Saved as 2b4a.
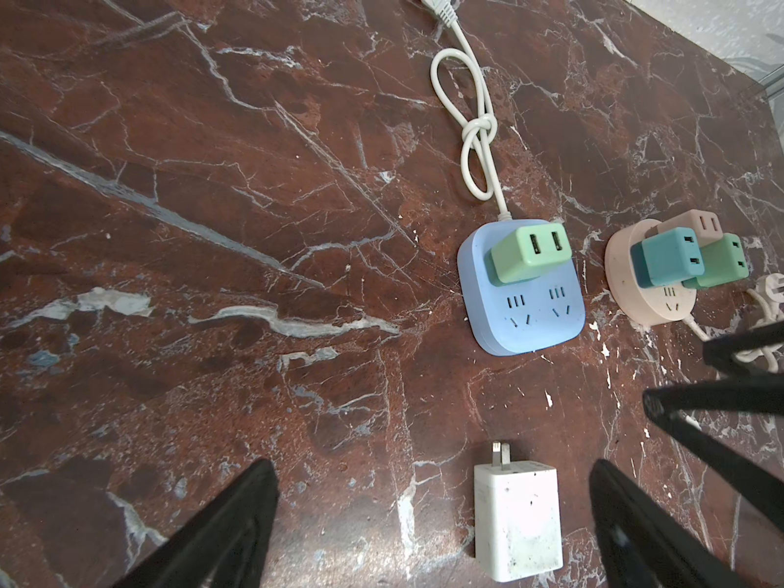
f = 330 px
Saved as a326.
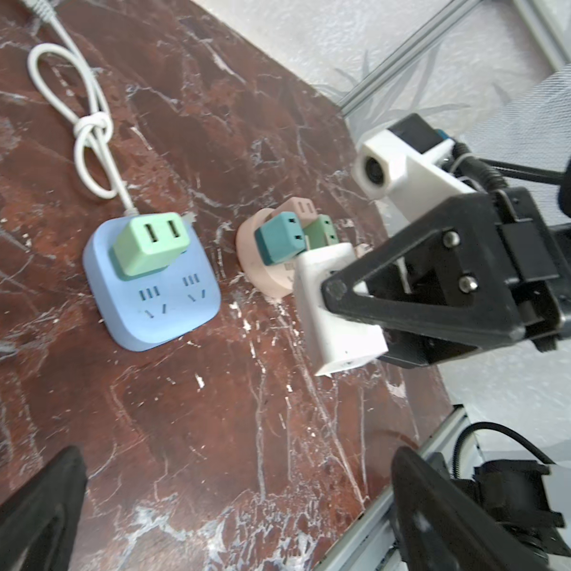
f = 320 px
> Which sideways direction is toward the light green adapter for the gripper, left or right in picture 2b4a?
right
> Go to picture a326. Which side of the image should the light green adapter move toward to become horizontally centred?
right
